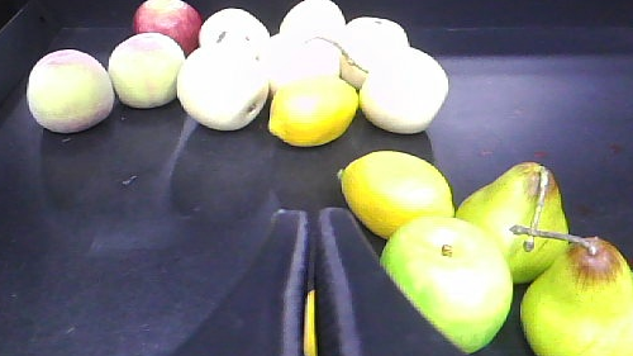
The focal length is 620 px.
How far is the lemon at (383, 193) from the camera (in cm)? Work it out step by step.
Real size ≈ 7.3 cm
Opposite edges: (348, 205), (441, 174)
Apparent size = √((441 - 348)² + (205 - 174)²) = 98 px
Depth = focal length · real size / apparent size = 620 · 7.3 / 98 = 46.2 cm
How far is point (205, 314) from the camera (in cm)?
42.0
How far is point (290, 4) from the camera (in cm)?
80.5
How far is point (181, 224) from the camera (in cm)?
49.6
